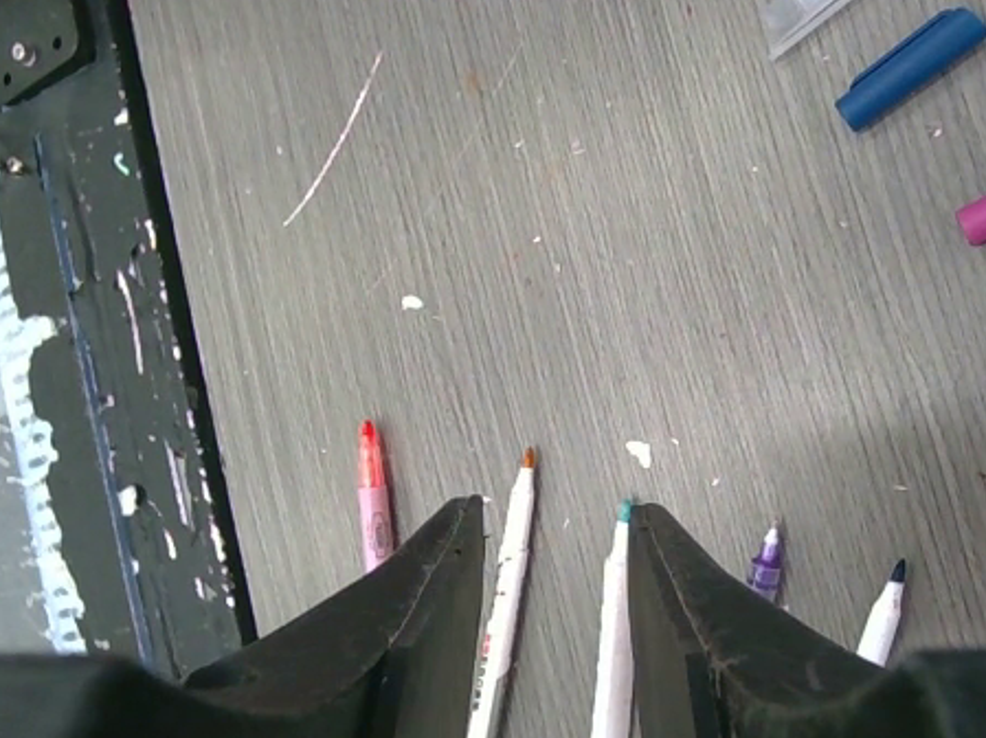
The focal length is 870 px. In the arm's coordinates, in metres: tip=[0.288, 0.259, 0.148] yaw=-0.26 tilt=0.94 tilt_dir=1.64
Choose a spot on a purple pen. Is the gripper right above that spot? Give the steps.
Purple pen: pixel (765, 569)
Spot straight below the gripper: (730, 471)
Gap right in the image ≈ 0.012 m
Gap up in the image ≈ -0.030 m
Image right, in the arm's axes = (cos(yaw), sin(yaw)) = (cos(-0.26), sin(-0.26)) = (0.966, -0.257)
Image up, in the arm's axes = (-sin(yaw), cos(yaw)) = (0.257, 0.966)
Move = gap right * image right + gap up * image up = 0.012 * (0.966, -0.257) + (-0.030) * (0.257, 0.966) = (0.004, -0.032) m
Goal = tip + move = (0.288, 0.259) + (0.004, -0.032) = (0.292, 0.227) m
Length of the move = sqrt(0.004^2 + (-0.032)^2) = 0.032 m
Lined up (within 0.02 m)? 0.032 >= 0.02, so no
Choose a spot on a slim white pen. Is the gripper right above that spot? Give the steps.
Slim white pen: pixel (877, 638)
Spot straight below the gripper: (730, 471)
Gap right in the image ≈ 0.045 m
Gap up in the image ≈ -0.047 m
Image right, in the arm's axes = (cos(yaw), sin(yaw)) = (cos(-0.26), sin(-0.26)) = (0.966, -0.257)
Image up, in the arm's axes = (-sin(yaw), cos(yaw)) = (0.257, 0.966)
Move = gap right * image right + gap up * image up = 0.045 * (0.966, -0.257) + (-0.047) * (0.257, 0.966) = (0.031, -0.057) m
Goal = tip + move = (0.288, 0.259) + (0.031, -0.057) = (0.319, 0.202) m
Length of the move = sqrt(0.031^2 + (-0.057)^2) = 0.065 m
Lined up (within 0.02 m)? 0.065 >= 0.02, so no
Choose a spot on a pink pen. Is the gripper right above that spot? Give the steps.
Pink pen: pixel (374, 515)
Spot straight below the gripper: (730, 471)
Gap right in the image ≈ -0.135 m
Gap up in the image ≈ -0.020 m
Image right, in the arm's axes = (cos(yaw), sin(yaw)) = (cos(-0.26), sin(-0.26)) = (0.966, -0.257)
Image up, in the arm's axes = (-sin(yaw), cos(yaw)) = (0.257, 0.966)
Move = gap right * image right + gap up * image up = -0.135 * (0.966, -0.257) + (-0.020) * (0.257, 0.966) = (-0.136, 0.015) m
Goal = tip + move = (0.288, 0.259) + (-0.136, 0.015) = (0.152, 0.274) m
Length of the move = sqrt((-0.136)^2 + 0.015^2) = 0.137 m
Lined up (within 0.02 m)? 0.137 >= 0.02, so no
